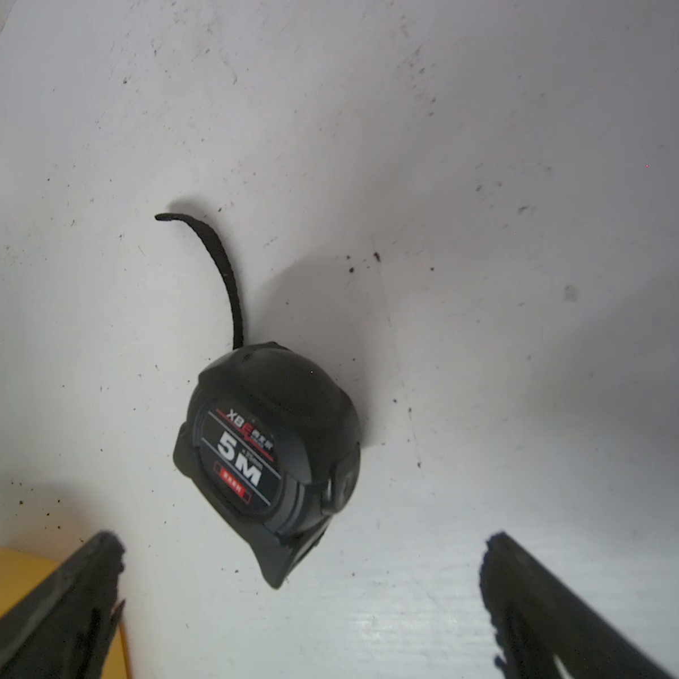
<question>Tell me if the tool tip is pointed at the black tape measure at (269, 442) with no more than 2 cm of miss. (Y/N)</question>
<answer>Y</answer>
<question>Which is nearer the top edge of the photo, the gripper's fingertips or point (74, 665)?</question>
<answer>The gripper's fingertips are closer to the top edge than point (74, 665).</answer>
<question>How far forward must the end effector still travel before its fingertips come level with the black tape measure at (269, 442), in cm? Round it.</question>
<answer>Roughly 4 cm ahead of the tips.</answer>
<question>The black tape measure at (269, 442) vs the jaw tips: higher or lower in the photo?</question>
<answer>The black tape measure at (269, 442) is higher in the photo.</answer>
